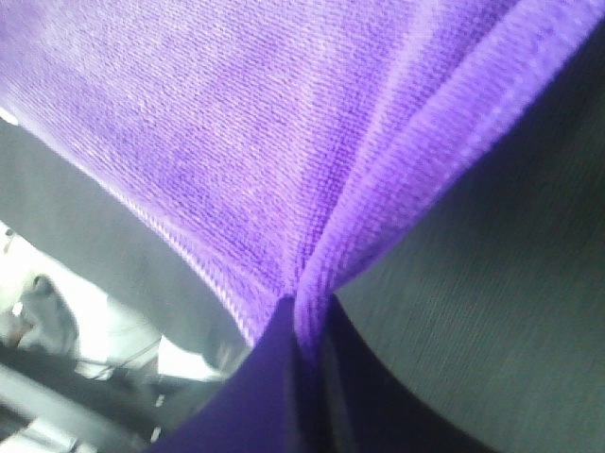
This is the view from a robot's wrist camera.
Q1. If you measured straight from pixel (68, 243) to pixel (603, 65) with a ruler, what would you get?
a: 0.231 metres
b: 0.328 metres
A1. b

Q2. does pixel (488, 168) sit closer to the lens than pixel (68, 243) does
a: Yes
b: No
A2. a

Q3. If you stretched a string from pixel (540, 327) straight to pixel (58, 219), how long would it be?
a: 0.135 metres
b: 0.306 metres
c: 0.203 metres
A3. b

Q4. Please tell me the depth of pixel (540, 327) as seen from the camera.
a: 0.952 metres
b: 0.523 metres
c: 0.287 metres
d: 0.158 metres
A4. d

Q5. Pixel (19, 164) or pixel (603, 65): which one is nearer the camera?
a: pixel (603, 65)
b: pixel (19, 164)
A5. a

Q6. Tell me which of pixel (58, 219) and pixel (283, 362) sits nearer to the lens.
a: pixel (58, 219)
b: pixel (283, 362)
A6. b

